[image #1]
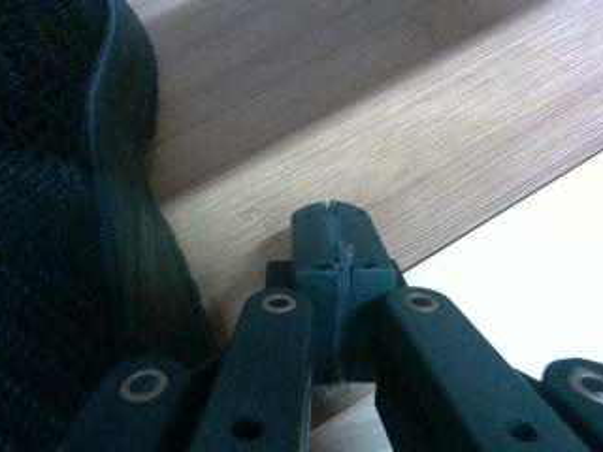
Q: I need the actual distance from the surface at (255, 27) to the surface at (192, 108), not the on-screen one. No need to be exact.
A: 5 cm
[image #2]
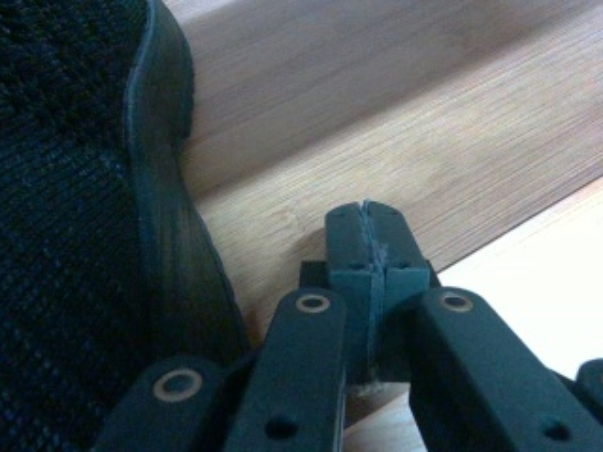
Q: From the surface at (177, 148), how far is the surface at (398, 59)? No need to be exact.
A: 9 cm
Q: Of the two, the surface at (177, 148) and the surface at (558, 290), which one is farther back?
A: the surface at (177, 148)
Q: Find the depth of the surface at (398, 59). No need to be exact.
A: 15 cm
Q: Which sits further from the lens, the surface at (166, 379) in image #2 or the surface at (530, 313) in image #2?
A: the surface at (530, 313) in image #2
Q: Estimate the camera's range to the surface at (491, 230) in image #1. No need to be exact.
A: 12 cm
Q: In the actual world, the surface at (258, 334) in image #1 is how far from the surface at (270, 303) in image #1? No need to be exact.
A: 1 cm
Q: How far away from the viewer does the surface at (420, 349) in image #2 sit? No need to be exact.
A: 7 cm
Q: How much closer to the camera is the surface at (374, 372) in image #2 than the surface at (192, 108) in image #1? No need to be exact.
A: 7 cm
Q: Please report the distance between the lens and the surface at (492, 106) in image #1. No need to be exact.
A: 13 cm
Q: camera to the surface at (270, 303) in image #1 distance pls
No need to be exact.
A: 7 cm
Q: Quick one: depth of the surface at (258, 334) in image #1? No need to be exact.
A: 6 cm
